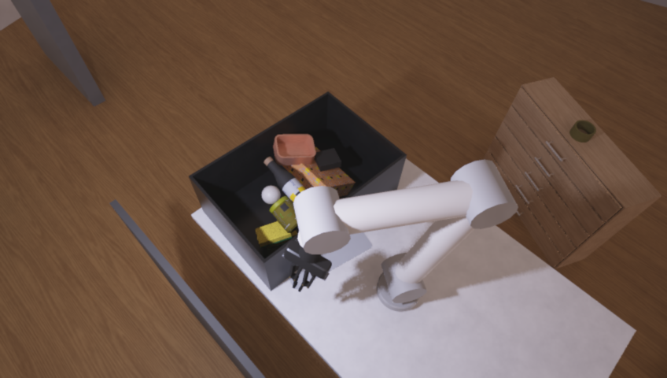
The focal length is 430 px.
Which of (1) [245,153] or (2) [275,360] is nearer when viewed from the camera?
(1) [245,153]

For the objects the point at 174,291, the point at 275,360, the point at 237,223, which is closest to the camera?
the point at 237,223

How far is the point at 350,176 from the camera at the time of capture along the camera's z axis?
1.651 m

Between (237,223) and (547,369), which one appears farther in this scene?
(237,223)

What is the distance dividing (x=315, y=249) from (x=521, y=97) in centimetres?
160.1

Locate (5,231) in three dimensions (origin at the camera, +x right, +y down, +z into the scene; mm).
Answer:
(-1704, 223, 2217)

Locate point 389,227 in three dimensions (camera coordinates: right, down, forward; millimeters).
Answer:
(127, 86, 963)

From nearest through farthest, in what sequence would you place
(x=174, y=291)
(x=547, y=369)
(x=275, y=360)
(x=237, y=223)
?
(x=547, y=369), (x=237, y=223), (x=275, y=360), (x=174, y=291)

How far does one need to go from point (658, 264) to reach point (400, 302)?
1761mm

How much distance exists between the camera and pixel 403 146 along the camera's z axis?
2633mm

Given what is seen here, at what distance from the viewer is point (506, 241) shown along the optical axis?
1520 mm

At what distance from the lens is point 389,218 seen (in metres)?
0.940

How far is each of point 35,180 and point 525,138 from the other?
8.752 ft

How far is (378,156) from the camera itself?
1567mm

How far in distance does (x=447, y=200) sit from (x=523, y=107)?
1421 mm

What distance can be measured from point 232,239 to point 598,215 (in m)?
1.533

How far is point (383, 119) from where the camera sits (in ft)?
9.032

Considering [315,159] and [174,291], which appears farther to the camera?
[174,291]

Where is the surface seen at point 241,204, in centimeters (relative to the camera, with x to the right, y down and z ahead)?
(-33.6, 5.6, 156.5)

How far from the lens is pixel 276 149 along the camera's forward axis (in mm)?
1448

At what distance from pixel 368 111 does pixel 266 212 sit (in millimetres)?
1451

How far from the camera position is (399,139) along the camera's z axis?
8.729 feet

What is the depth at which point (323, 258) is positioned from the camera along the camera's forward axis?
1.075 m
